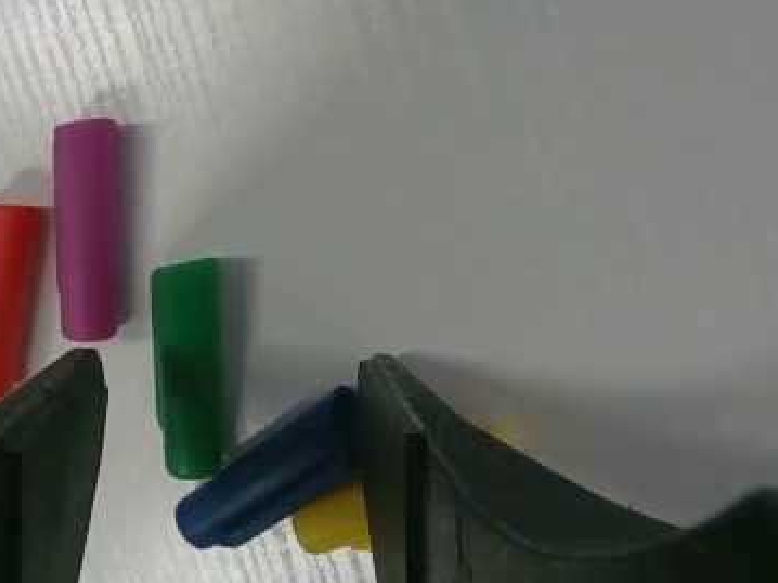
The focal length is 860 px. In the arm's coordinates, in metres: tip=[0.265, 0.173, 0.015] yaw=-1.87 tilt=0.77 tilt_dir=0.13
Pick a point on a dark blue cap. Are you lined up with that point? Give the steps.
Dark blue cap: at (269, 467)
Where the gripper would land if lowered vertically: (265, 351)
Error right in the picture ≈ 0.005 m
Error up in the picture ≈ -0.018 m
Picture right, in the arm's axes = (cos(yaw), sin(yaw)) = (cos(-1.87), sin(-1.87)) = (-0.295, -0.956)
Picture up, in the arm's axes = (-sin(yaw), cos(yaw)) = (0.956, -0.295)
Move = error right · picture right + error up · picture up = 0.005 · (-0.295, -0.956) + (-0.018) · (0.956, -0.295) = (-0.019, 0.001) m
Target = tip + move = (0.265, 0.173) + (-0.019, 0.001) = (0.246, 0.174) m
Distance to move = √((-0.019)² + 0.001²) = 0.019 m
Lined up (within 0.02 m)? 0.019 < 0.02, so yes
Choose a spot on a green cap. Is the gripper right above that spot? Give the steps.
Green cap: at (187, 365)
Where the gripper would land if lowered vertically: (265, 351)
Error right in the picture ≈ -0.012 m
Error up in the picture ≈ -0.003 m
Picture right, in the arm's axes = (cos(yaw), sin(yaw)) = (cos(-1.87), sin(-1.87)) = (-0.295, -0.956)
Picture up, in the arm's axes = (-sin(yaw), cos(yaw)) = (0.956, -0.295)
Move = error right · picture right + error up · picture up = -0.012 · (-0.295, -0.956) + (-0.003) · (0.956, -0.295) = (0.001, 0.012) m
Target = tip + move = (0.265, 0.173) + (0.001, 0.012) = (0.266, 0.185) m
Distance to move = √(0.001² + 0.012²) = 0.012 m
Lined up (within 0.02 m)? 0.012 < 0.02, so yes
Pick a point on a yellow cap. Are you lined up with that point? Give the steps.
Yellow cap: at (332, 519)
Where the gripper would land if lowered vertically: (265, 351)
Error right in the picture ≈ 0.016 m
Error up in the picture ≈ -0.028 m
Picture right, in the arm's axes = (cos(yaw), sin(yaw)) = (cos(-1.87), sin(-1.87)) = (-0.295, -0.956)
Picture up, in the arm's axes = (-sin(yaw), cos(yaw)) = (0.956, -0.295)
Move = error right · picture right + error up · picture up = 0.016 · (-0.295, -0.956) + (-0.028) · (0.956, -0.295) = (-0.031, -0.007) m
Target = tip + move = (0.265, 0.173) + (-0.031, -0.007) = (0.234, 0.166) m
Distance to move = √((-0.031)² + (-0.007)²) = 0.032 m
Lined up (within 0.02 m)? 0.032 ≥ 0.02, so no
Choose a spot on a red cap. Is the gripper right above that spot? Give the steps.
Red cap: at (3, 304)
Where the gripper would land if lowered vertically: (265, 351)
Error right in the picture ≈ -0.053 m
Error up in the picture ≈ 0.006 m
Picture right, in the arm's axes = (cos(yaw), sin(yaw)) = (cos(-1.87), sin(-1.87)) = (-0.295, -0.956)
Picture up, in the arm's axes = (-sin(yaw), cos(yaw)) = (0.956, -0.295)
Move = error right · picture right + error up · picture up = -0.053 · (-0.295, -0.956) + 0.006 · (0.956, -0.295) = (0.021, 0.049) m
Target = tip + move = (0.265, 0.173) + (0.021, 0.049) = (0.286, 0.222) m
Distance to move = √(0.021² + 0.049²) = 0.053 m
Lined up (within 0.02 m)? 0.053 ≥ 0.02, so no
